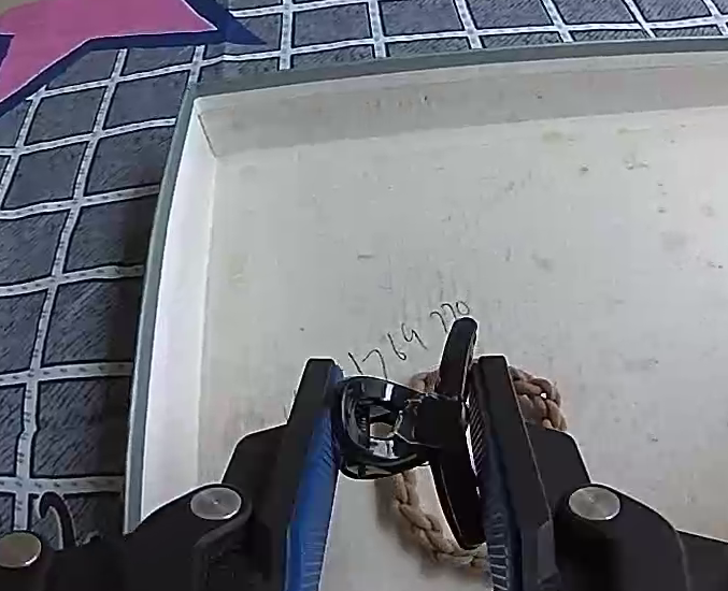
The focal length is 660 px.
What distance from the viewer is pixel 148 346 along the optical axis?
6.74 inches

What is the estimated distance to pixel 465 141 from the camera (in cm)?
24.0

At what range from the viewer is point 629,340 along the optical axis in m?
0.188

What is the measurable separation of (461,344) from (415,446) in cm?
3.1

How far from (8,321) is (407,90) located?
6.72 inches

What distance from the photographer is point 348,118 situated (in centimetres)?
23.8

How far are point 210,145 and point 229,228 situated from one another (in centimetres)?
3.6

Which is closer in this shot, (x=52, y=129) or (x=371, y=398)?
(x=371, y=398)

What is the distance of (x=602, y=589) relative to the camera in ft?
0.220

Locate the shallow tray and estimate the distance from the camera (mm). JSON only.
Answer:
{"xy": [509, 86], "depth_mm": 231}

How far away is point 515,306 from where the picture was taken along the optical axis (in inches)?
7.84

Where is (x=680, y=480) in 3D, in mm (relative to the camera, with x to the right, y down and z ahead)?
(85, 53, 162)

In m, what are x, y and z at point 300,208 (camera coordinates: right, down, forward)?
(-0.022, -0.030, 0.230)

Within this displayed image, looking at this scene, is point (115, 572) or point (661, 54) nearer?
point (115, 572)

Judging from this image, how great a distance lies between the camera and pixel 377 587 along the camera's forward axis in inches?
6.20

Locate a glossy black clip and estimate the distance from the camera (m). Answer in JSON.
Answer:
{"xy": [401, 424], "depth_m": 0.117}

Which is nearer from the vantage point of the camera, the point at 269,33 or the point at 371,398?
the point at 371,398

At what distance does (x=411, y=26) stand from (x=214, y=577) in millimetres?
272

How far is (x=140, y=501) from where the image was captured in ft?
0.468

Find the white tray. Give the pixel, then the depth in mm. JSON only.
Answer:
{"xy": [509, 183], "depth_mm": 227}
